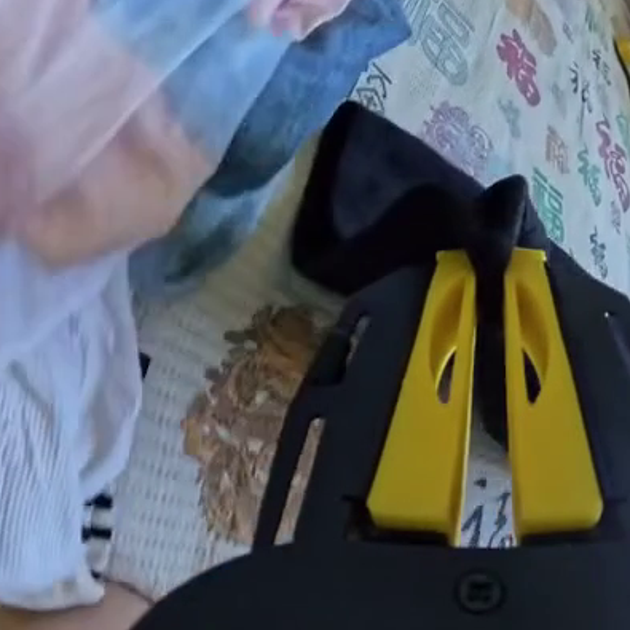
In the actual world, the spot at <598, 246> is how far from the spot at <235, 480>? Estimated: 63cm.
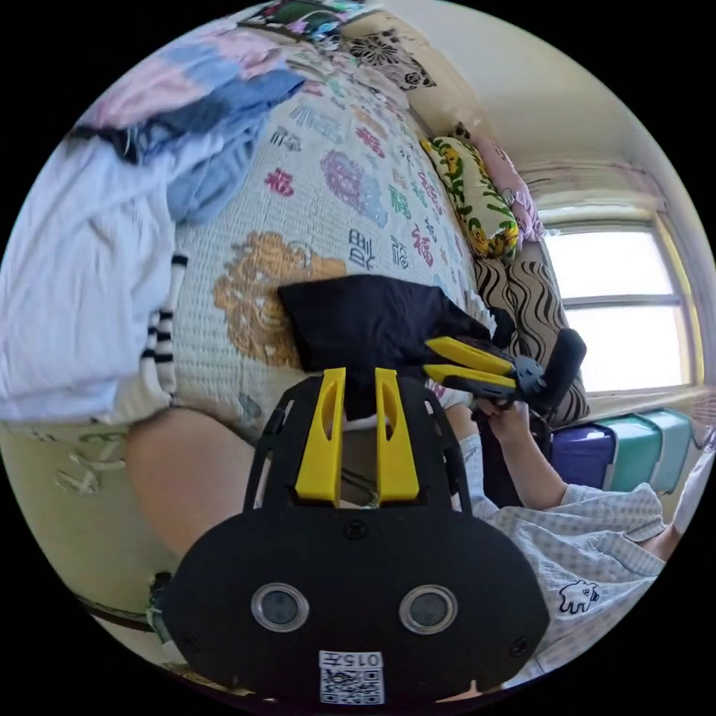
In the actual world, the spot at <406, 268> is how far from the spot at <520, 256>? Estimated: 123cm.
